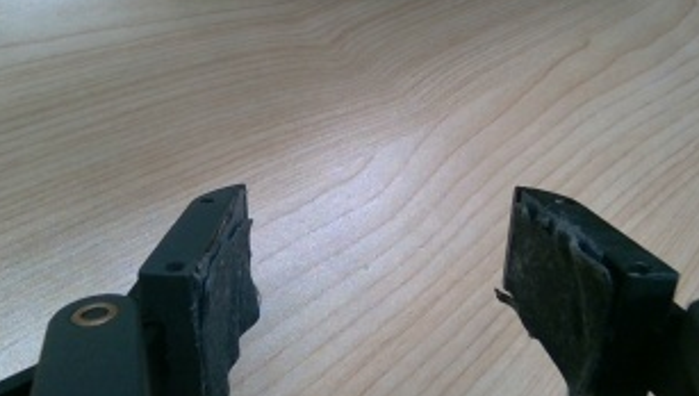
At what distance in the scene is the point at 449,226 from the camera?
6.68 inches

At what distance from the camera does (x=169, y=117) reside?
0.502 ft

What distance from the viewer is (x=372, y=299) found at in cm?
14.6

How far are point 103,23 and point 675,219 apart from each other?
0.235m

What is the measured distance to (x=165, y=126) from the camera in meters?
0.151

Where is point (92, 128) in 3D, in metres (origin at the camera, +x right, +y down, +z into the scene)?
(-0.075, -0.020, 0.142)

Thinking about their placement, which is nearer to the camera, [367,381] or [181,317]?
[181,317]

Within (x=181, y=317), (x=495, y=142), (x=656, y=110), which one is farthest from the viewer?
(x=656, y=110)

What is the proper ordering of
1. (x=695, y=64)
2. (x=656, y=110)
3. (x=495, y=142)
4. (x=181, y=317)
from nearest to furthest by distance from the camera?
1. (x=181, y=317)
2. (x=495, y=142)
3. (x=656, y=110)
4. (x=695, y=64)

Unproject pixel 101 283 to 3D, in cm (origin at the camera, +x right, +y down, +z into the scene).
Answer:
(-6.3, 2.2, 12.2)

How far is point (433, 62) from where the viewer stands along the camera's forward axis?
20.9 centimetres

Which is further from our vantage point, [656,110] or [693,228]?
[656,110]

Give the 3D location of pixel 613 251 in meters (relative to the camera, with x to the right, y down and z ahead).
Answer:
(0.039, 0.008, 0.074)

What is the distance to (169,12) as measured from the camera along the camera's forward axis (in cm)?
17.4

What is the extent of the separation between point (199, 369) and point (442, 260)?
10.5cm

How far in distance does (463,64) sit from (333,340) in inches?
5.31

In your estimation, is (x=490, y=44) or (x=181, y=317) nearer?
(x=181, y=317)

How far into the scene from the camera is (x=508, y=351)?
15.4 cm

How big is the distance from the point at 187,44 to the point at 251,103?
31 mm

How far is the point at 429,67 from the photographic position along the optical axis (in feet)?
0.678

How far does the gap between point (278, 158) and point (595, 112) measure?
15.5cm

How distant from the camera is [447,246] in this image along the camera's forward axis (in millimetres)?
165

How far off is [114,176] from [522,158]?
148 mm
